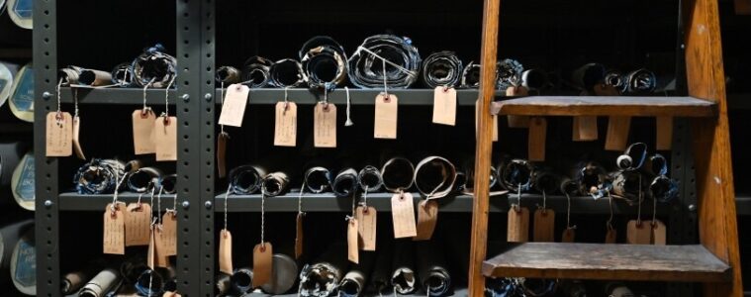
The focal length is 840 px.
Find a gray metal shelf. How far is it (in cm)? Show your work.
Pixel: (443, 203)
Edge pixels: (218, 203), (669, 207)
Apparent size = sqrt((669 - 218)^2 + (207 - 203)^2) = 451 px
Real size: about 101.8 cm
Distance = focal length * real size / apparent size = 840 * 101.8 / 451 = 189.6 cm
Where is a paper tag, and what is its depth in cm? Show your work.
Pixel: (114, 230)
Edge pixels: (111, 203), (114, 253)
Apparent size = sqrt((114 - 111)^2 + (253 - 203)^2) = 50 px
Real size: about 11.5 cm
Distance = focal length * real size / apparent size = 840 * 11.5 / 50 = 193.2 cm
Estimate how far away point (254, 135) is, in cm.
234.7
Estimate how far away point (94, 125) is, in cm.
209.3
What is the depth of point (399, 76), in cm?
189.8
